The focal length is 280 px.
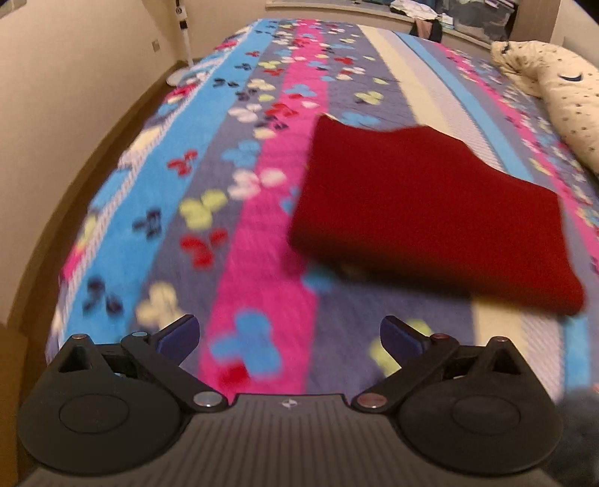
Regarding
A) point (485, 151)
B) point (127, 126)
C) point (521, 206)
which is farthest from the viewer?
point (127, 126)

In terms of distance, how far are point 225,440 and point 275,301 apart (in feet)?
0.870

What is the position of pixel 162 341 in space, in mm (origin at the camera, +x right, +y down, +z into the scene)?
(-51, 35, 98)

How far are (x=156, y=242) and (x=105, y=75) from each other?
1465 mm

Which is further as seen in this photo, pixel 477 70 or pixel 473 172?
pixel 477 70

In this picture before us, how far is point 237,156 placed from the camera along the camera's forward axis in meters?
0.447

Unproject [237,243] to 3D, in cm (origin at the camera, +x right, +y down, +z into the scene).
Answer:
(-6.8, -1.0, 35.0)

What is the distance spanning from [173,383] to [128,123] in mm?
1841

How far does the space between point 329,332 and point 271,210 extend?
18.3cm

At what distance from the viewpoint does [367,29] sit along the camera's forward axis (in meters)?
1.069

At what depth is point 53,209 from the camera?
93.0 cm

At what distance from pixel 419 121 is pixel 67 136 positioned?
1.445 meters

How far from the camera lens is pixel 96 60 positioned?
3.068ft

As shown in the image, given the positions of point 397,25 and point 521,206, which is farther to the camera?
point 397,25

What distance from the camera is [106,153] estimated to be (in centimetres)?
124.8

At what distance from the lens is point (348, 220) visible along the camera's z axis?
0.311 m

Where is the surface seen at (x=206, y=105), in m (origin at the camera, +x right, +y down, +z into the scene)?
(-0.193, -0.330, 0.549)

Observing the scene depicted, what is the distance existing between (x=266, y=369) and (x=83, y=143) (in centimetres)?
146.4

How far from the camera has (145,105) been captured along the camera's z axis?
4.920 feet

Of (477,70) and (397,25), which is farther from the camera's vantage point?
(397,25)

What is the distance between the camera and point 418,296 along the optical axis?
0.313m

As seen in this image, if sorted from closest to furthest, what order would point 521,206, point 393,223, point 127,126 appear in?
point 393,223 → point 521,206 → point 127,126

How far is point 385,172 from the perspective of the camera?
1.204 ft
